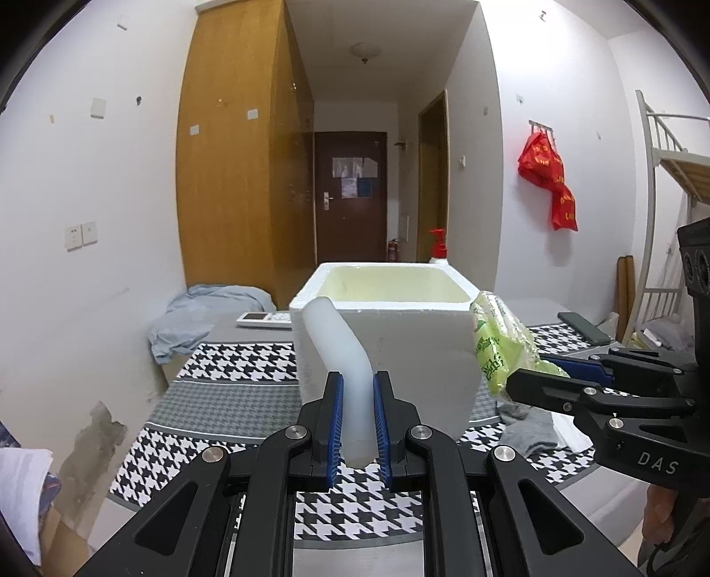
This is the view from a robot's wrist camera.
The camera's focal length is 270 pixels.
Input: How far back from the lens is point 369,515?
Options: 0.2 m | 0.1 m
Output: 0.2 m
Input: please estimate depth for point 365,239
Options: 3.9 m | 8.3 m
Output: 3.9 m
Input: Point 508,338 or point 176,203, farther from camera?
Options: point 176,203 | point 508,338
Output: point 176,203
